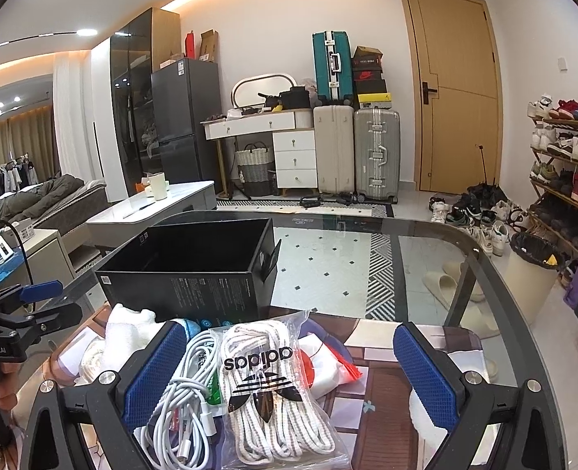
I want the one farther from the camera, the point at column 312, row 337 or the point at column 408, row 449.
point at column 312, row 337
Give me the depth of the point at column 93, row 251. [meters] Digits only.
1.5
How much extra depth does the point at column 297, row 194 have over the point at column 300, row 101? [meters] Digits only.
0.4
